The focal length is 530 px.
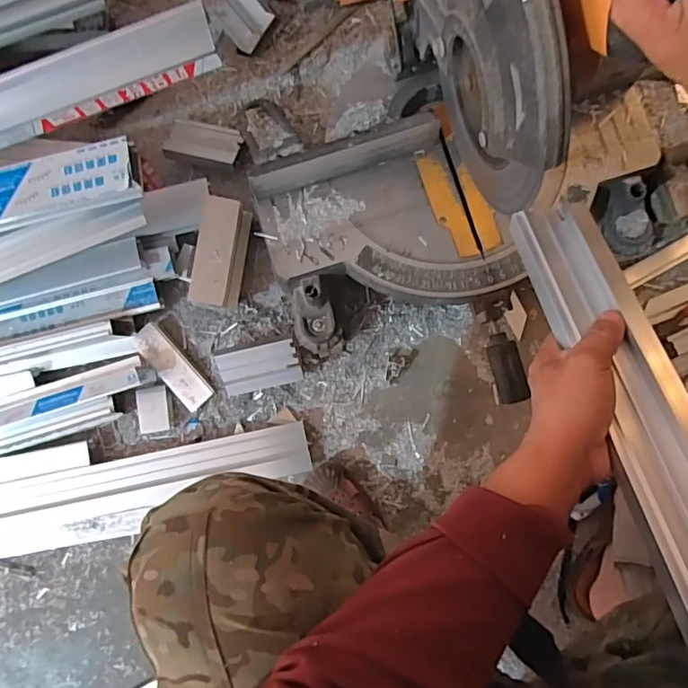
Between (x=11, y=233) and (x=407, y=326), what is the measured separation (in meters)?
0.50

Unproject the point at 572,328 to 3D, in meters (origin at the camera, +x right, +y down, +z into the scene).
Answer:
(0.175, -0.012, 0.407)

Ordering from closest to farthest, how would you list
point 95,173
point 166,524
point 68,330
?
point 166,524 → point 95,173 → point 68,330

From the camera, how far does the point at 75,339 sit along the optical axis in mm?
730

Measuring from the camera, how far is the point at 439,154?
0.65 meters

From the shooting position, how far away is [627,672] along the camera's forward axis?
1.193 feet

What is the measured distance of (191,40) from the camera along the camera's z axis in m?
0.55

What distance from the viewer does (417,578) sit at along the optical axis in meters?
0.32

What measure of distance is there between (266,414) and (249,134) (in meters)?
0.39

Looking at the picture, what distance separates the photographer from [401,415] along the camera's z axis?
0.75 metres

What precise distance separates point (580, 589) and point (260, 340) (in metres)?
0.53

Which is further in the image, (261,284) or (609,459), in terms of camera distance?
(261,284)

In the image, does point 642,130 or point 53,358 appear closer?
point 642,130

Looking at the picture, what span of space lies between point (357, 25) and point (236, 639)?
0.82 meters

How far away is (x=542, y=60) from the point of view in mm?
342

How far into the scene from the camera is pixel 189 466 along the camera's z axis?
735 millimetres

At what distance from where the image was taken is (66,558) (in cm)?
75.2

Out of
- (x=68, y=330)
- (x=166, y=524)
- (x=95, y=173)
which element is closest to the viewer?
(x=166, y=524)

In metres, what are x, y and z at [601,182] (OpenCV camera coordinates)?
(0.314, -0.197, 0.649)

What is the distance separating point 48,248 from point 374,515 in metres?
0.52

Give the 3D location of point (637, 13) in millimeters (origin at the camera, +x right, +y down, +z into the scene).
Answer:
(160, -180, 289)

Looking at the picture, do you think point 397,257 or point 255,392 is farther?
point 255,392

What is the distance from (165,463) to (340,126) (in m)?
0.51
